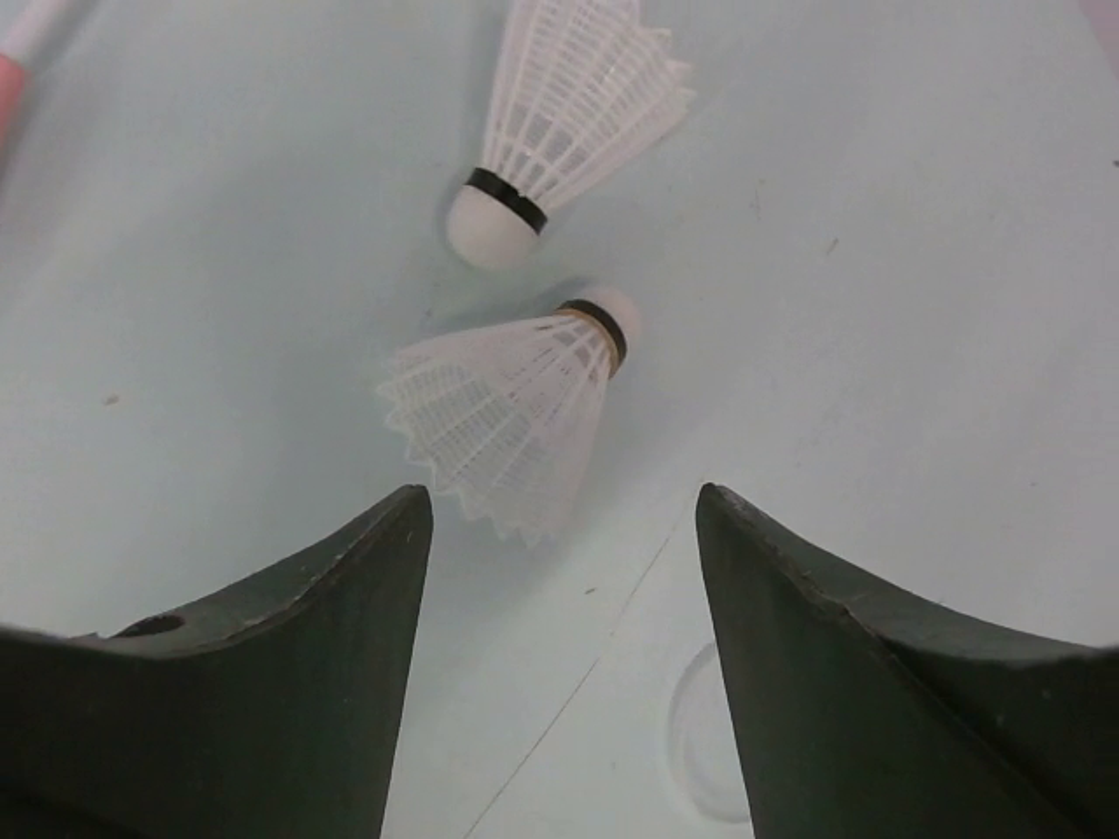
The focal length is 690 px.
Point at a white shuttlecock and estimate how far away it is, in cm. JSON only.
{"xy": [499, 402], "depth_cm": 21.5}
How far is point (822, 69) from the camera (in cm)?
28.1
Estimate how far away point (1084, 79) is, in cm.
35.4
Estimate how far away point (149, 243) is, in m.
0.181
